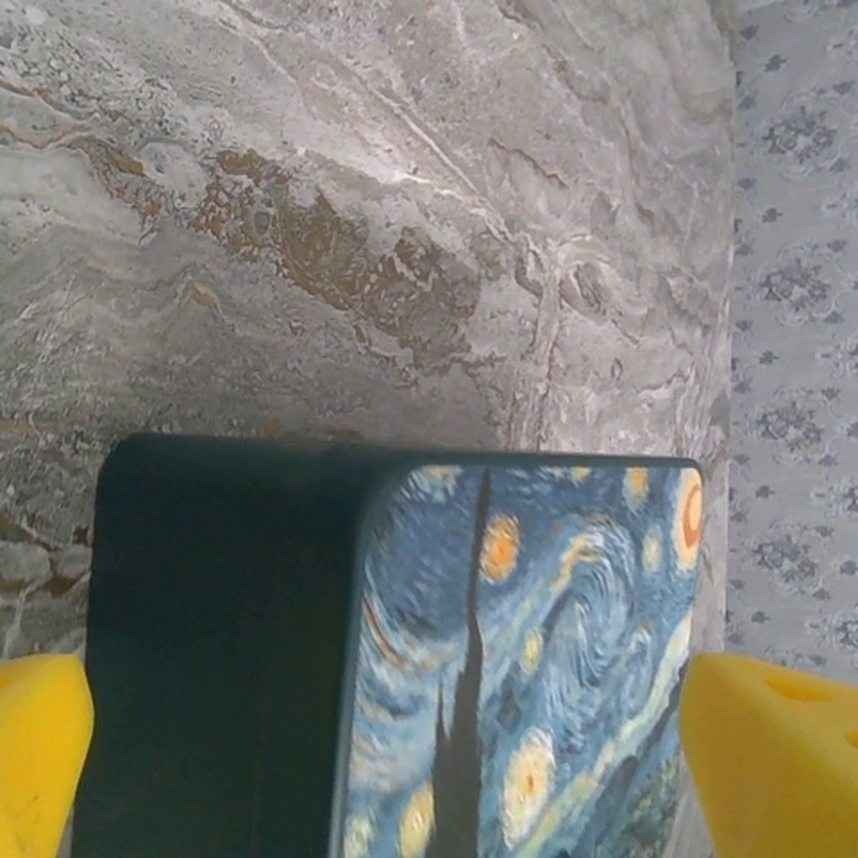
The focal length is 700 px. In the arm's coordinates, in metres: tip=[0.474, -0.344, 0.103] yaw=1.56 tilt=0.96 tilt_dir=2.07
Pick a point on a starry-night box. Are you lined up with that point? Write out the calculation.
Starry-night box: pixel (508, 662)
Where the gripper would land if lowered vertically: (304, 668)
Gap right in the image ≈ 0.045 m
Gap up in the image ≈ -0.011 m
Image right, in the arm's axes = (cos(yaw), sin(yaw)) = (cos(1.56), sin(1.56)) = (0.011, 1.000)
Image up, in the arm's axes = (-sin(yaw), cos(yaw)) = (-1.000, 0.011)
Move = gap right × image right + gap up × image up = 0.045 × (0.011, 1.000) + (-0.011) × (-1.000, 0.011) = (0.011, 0.045) m
New position = tip + move = (0.474, -0.344) + (0.011, 0.045) = (0.485, -0.299) m
Length of the move = √(0.011² + 0.045²) = 0.046 m
Lined up (within 0.02 m)? 0.046 ≥ 0.02, so no
